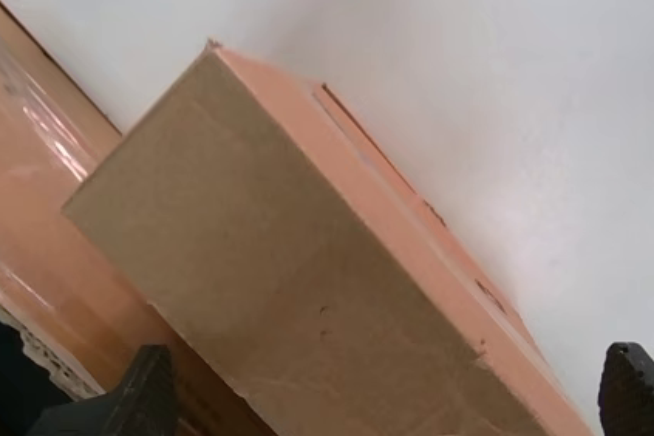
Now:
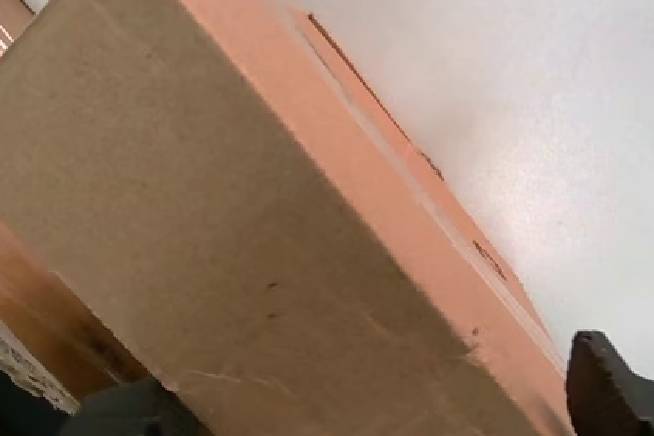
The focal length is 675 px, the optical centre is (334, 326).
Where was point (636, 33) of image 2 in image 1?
[612, 94]
